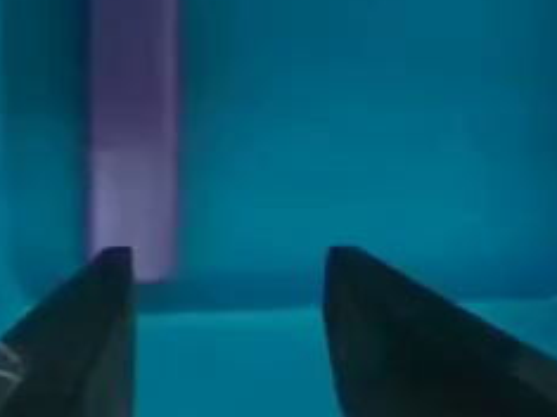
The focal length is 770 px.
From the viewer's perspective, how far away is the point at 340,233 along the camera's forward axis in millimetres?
218

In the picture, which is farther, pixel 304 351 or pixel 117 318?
pixel 304 351

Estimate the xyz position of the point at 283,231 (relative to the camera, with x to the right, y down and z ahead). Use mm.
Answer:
(1, 6, 215)

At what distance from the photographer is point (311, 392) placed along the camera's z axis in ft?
0.618

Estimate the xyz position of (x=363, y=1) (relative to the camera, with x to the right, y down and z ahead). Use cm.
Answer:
(2.2, -5.5, 20.3)

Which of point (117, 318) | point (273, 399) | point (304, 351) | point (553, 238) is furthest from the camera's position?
point (553, 238)

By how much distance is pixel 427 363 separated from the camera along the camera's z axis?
80mm

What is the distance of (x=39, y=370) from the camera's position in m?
0.068

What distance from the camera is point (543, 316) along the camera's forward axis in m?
0.235

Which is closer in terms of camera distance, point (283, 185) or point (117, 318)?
point (117, 318)

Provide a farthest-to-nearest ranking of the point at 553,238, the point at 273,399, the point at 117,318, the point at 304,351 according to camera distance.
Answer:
the point at 553,238
the point at 304,351
the point at 273,399
the point at 117,318

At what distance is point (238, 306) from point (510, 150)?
0.087 m

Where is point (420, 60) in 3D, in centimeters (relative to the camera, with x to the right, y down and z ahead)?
(3.7, -4.0, 21.1)

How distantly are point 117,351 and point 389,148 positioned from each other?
14.5 centimetres

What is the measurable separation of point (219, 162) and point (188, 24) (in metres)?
0.037

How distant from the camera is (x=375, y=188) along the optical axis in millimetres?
217

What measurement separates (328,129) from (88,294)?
133 mm

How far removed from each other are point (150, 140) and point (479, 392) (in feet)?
0.431

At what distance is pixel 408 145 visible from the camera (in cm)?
21.6

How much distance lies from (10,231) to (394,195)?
0.105m

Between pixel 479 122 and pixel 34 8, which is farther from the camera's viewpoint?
pixel 479 122

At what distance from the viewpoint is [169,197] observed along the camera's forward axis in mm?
194

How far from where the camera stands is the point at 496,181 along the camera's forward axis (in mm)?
224
